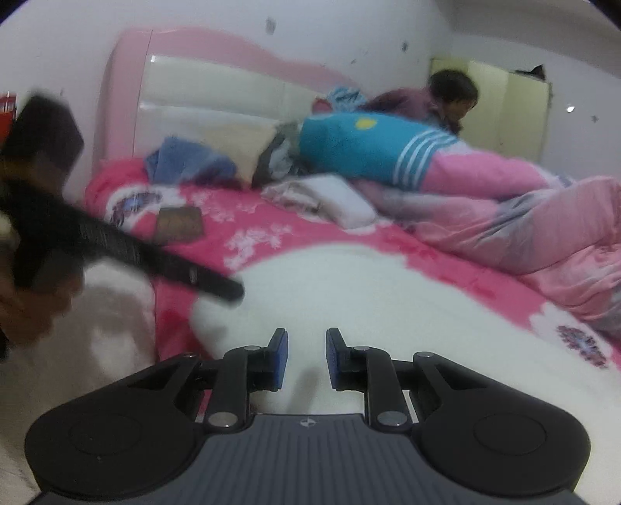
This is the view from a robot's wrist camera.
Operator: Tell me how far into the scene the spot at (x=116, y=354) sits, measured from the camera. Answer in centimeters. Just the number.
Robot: 19.2
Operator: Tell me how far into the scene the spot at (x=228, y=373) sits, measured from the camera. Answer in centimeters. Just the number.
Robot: 7.7
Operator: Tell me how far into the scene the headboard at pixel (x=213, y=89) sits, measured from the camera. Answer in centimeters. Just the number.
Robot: 93.4
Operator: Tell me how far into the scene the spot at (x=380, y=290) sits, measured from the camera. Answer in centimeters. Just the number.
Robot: 28.2
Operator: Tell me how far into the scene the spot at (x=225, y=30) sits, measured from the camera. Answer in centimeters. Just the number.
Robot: 86.3
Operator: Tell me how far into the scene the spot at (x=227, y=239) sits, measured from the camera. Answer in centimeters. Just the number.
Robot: 38.0
